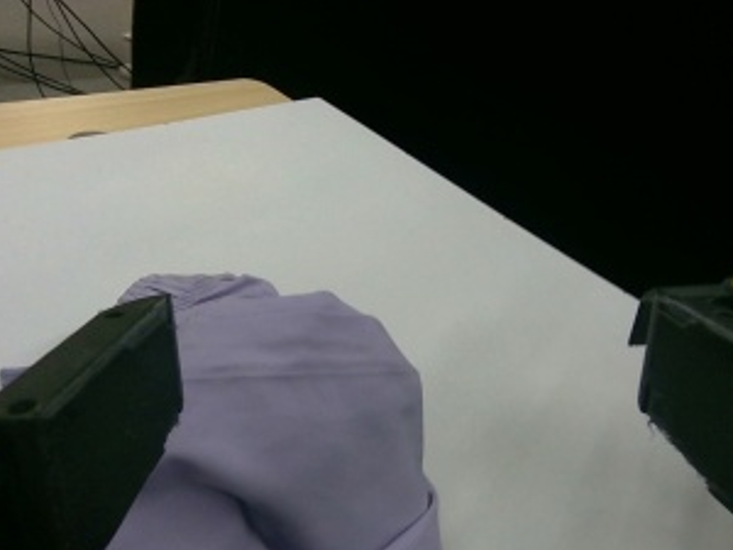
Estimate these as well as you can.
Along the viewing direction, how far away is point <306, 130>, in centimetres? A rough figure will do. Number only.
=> 52
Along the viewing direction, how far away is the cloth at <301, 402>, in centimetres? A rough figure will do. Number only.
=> 15
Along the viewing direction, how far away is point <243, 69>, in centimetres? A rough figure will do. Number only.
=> 125
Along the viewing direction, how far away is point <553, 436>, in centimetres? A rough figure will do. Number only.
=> 31
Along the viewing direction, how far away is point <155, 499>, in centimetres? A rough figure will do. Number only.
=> 14
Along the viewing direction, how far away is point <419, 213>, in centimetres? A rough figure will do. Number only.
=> 46
